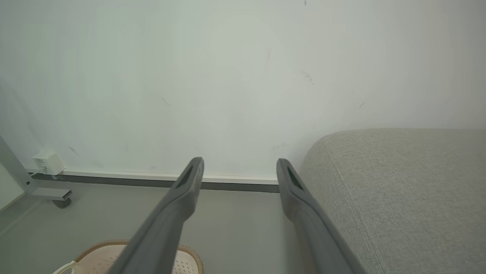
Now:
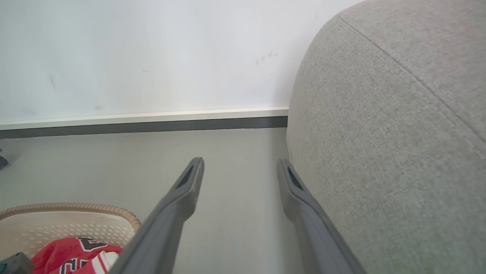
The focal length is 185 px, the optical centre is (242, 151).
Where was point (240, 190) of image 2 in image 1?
[255, 242]
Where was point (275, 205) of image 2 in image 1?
[282, 256]
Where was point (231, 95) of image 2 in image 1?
[252, 167]
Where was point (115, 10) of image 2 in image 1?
[185, 114]
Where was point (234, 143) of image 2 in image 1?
[252, 203]
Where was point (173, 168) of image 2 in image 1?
[204, 220]
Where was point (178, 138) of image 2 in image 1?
[208, 196]
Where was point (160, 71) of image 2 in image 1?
[205, 149]
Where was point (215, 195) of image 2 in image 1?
[236, 245]
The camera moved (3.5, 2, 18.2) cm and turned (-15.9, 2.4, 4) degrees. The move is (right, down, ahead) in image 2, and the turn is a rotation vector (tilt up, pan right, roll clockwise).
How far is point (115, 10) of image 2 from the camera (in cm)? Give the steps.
In image 1: (185, 114)
Lens distortion: too large to triangulate
Estimated depth: about 35.6 cm
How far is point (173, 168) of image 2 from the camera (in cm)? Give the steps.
In image 1: (204, 220)
Lens distortion: small
Without the rotation = (204, 220) rotated by (15.9, -2.4, -4) degrees = (201, 169)
Shift in x = 201 - 173 = 28 px
Pixels from centre = 201 - 242 = -41 px
Depth = (focal length * move right - pixels from centre * move ahead) / shift = (185 * 3.5 - (-41) * 18.2) / 28 = (647.5 - (-746.2)) / 28 = 1393.7 / 28 = 49.8 cm
